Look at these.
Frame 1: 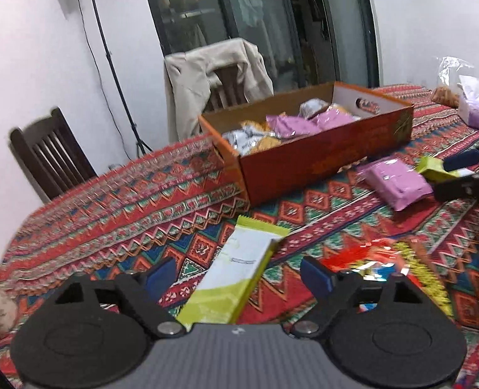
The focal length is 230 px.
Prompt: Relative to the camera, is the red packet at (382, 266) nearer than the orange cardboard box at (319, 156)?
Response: Yep

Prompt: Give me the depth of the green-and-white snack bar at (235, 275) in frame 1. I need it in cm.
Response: About 17.8 centimetres

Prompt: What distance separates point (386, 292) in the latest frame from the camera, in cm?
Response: About 6.7 centimetres

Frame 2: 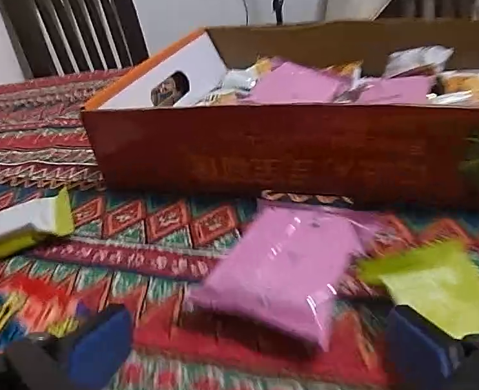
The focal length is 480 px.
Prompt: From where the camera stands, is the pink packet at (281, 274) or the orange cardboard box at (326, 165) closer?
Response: The pink packet

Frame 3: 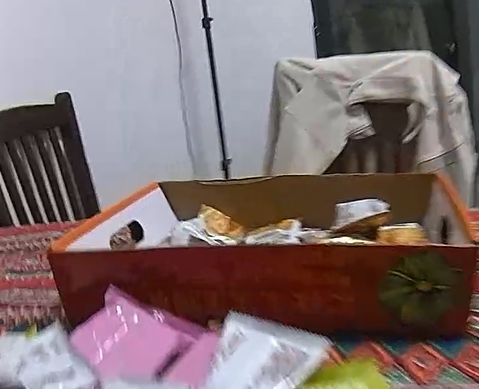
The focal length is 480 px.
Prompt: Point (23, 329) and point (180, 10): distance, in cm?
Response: About 157.3 centimetres

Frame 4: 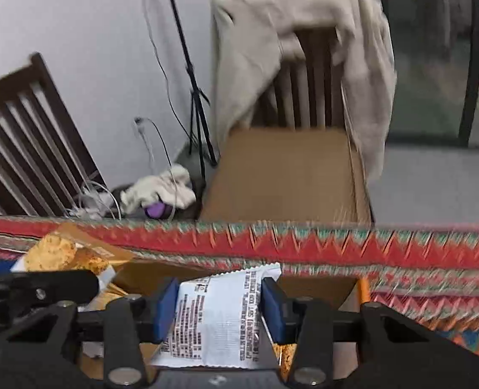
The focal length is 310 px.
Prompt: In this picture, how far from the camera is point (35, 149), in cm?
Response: About 77.4 centimetres

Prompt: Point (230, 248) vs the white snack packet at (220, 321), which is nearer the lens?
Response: The white snack packet at (220, 321)

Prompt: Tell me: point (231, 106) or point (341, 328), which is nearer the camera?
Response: Point (341, 328)

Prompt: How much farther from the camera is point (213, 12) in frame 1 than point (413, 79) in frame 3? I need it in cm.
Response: 40.3 centimetres

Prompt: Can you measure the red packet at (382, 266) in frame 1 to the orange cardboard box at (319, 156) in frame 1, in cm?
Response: About 15.7 centimetres

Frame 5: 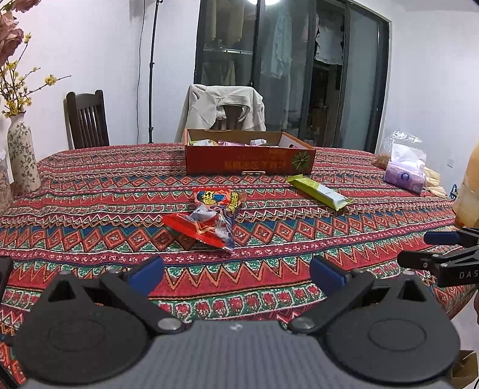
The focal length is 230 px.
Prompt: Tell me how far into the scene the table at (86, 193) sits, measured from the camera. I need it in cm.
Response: About 39.3 centimetres

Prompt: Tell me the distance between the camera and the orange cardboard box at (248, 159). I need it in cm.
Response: About 52.8 centimetres

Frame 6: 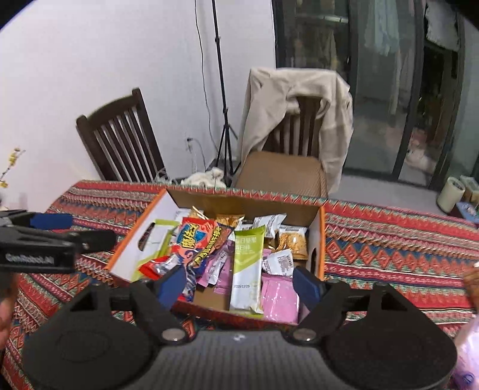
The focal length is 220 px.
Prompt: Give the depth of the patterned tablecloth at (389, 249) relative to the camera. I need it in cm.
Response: About 37.2 centimetres

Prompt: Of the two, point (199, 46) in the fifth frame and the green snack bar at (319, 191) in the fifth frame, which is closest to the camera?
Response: The green snack bar at (319, 191) in the fifth frame

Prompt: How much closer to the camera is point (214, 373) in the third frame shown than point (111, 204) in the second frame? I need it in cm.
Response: 11.7 centimetres

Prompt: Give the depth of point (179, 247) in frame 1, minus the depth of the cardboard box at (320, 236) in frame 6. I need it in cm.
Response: -8.8 centimetres

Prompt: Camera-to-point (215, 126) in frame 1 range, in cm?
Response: About 43.4 centimetres

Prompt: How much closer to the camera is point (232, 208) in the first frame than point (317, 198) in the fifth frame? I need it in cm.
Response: 15.6 centimetres

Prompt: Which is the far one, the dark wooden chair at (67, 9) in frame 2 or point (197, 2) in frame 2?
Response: Point (197, 2) in frame 2

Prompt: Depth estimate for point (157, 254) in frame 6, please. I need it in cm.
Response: About 36.1 centimetres

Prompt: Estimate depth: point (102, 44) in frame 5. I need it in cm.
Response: About 89.8 centimetres

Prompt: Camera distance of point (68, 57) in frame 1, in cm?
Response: About 84.7 centimetres

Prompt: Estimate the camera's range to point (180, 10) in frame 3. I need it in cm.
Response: About 173.0 centimetres

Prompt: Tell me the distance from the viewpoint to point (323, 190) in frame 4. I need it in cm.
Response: About 74.2 centimetres

